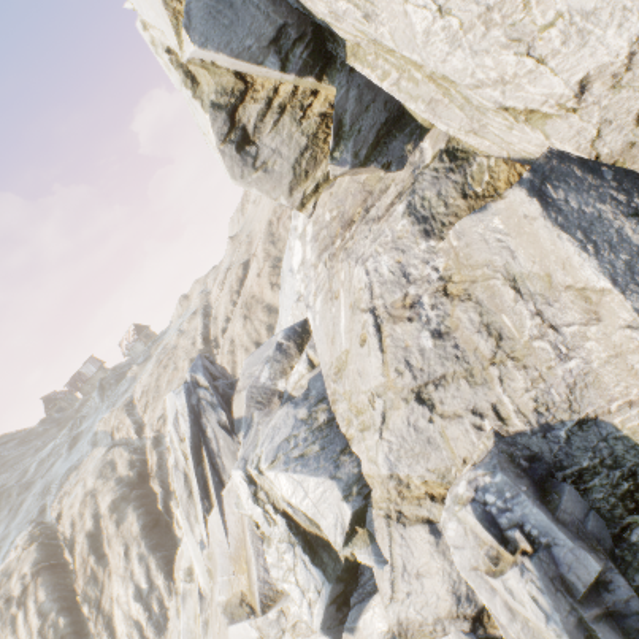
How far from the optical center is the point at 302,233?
16613 millimetres

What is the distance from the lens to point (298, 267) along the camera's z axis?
16827mm

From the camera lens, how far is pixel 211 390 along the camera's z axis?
19872mm

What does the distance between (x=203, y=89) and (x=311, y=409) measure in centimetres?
964

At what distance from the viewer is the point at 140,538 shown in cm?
3043

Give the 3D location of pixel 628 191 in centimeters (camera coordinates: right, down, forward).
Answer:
(508, -212, 786)

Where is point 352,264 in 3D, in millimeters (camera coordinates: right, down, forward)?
(900, -1474, 13076)

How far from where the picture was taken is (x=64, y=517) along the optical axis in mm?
38755

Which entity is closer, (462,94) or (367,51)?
(462,94)

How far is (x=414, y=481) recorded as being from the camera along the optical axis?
37.6 feet

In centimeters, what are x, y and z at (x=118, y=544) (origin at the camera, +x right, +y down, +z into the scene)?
(-1163, 1305, 3148)

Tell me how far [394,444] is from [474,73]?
7902mm

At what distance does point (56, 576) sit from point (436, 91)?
3782cm

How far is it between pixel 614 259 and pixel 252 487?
1150 cm

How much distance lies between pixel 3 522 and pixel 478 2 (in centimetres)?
6272

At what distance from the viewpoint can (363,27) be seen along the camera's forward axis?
9.12m

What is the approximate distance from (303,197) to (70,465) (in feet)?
145

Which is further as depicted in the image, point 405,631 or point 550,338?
point 405,631

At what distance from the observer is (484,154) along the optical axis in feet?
33.2

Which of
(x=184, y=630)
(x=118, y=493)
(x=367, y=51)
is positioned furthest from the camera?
(x=118, y=493)

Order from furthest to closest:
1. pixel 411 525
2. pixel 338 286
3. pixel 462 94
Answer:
pixel 338 286
pixel 411 525
pixel 462 94

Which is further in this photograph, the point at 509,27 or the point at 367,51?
the point at 367,51

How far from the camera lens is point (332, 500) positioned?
42.8ft
